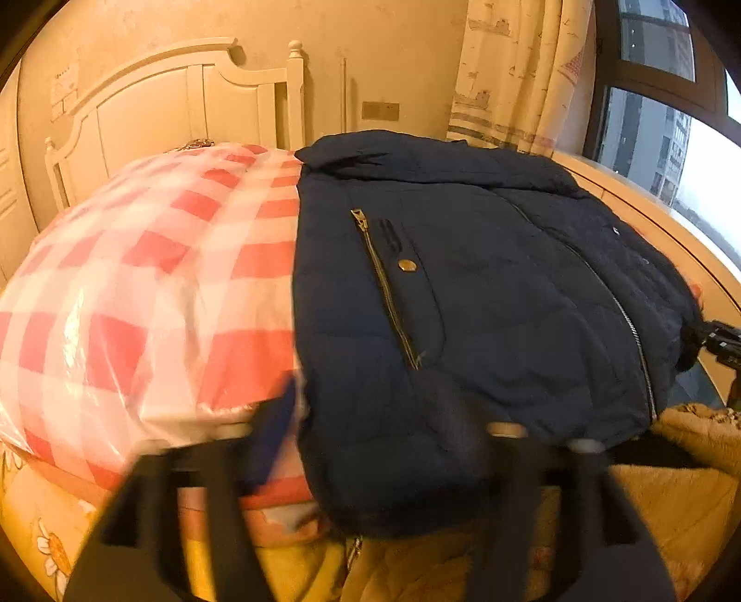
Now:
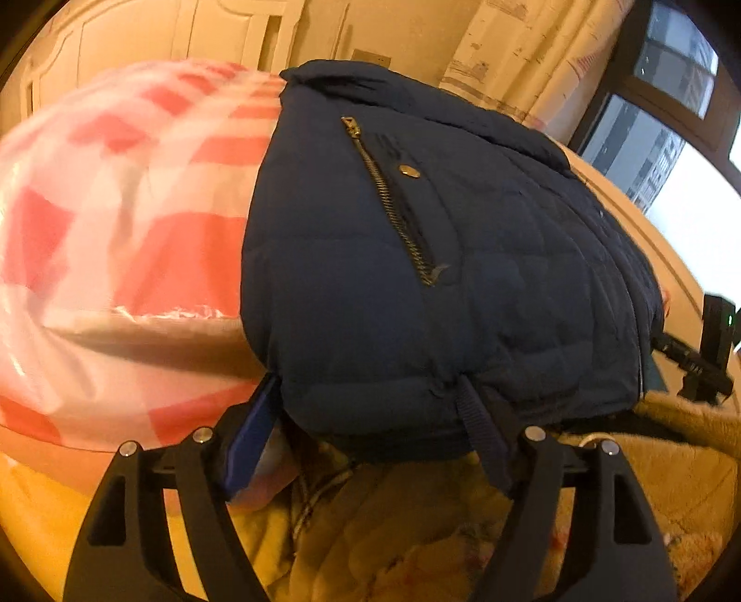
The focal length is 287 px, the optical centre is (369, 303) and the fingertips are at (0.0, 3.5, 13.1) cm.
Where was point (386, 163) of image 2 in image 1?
[388, 259]
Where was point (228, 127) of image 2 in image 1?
[257, 231]
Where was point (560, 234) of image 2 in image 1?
[548, 295]
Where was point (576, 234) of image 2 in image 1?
[571, 282]
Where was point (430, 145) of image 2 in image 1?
[432, 222]
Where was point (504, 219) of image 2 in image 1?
[488, 296]
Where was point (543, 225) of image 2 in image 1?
[530, 291]
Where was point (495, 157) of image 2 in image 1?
[496, 214]
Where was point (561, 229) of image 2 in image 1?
[551, 286]
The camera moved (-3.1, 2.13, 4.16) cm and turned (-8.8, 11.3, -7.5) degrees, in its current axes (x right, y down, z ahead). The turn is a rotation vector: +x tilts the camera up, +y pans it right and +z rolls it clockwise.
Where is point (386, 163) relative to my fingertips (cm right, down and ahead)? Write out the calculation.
In image 1: (388, 259)
Lens distortion: too large to triangulate
Depth: about 16.3 cm
Right of the camera: about 1.1 cm
Down from the camera: about -8.7 cm
Offset = (right, down, depth) - fingertips = (1.1, -8.7, 16.3) - (0.0, 3.5, 13.1) = (1.1, -12.2, 3.2) cm
Between the fingers? no
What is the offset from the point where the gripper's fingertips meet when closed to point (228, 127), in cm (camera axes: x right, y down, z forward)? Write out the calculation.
In image 1: (257, 231)
Lens distortion: too large to triangulate
Depth: about 19.1 cm
Right of the camera: about -12.2 cm
Down from the camera: about -15.3 cm
Offset = (right, down, depth) - fingertips = (-12.2, -15.3, 19.1) - (0.0, 3.5, 13.1) = (-12.2, -18.8, 6.0) cm
Between the fingers? no
